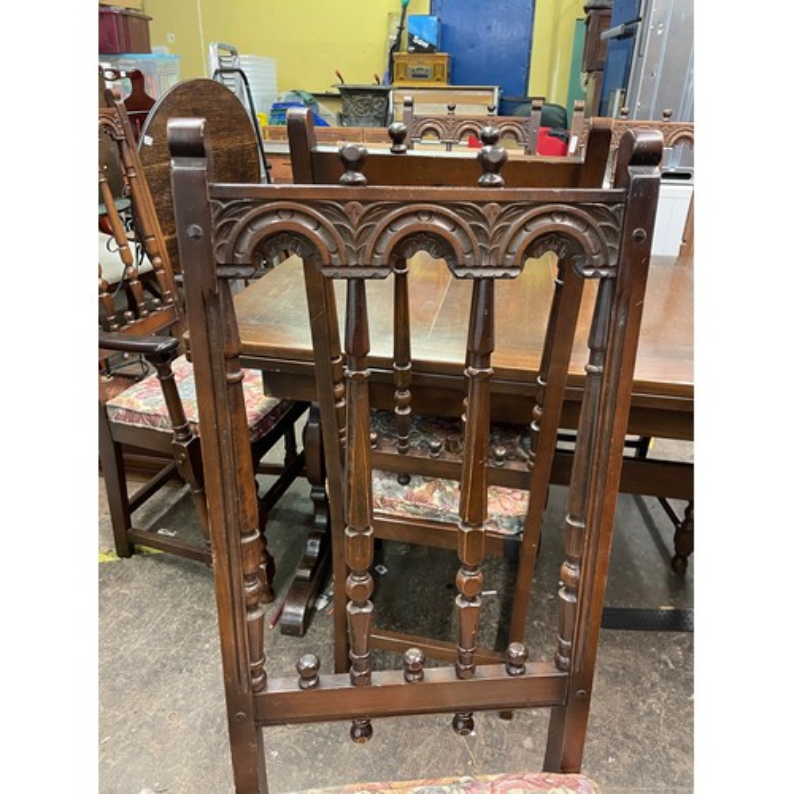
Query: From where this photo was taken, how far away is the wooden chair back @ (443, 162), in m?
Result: Close to 1.046 metres.
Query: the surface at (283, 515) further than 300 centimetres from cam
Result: No.
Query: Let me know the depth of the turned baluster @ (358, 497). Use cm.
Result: 92.1 centimetres, roughly.
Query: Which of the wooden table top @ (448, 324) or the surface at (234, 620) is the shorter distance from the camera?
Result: The nearer one is the surface at (234, 620).
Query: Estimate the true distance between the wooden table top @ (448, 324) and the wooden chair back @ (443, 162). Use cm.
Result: Around 48.5 centimetres, point to point.
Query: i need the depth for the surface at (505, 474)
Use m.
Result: The surface at (505, 474) sits about 1.374 metres away.
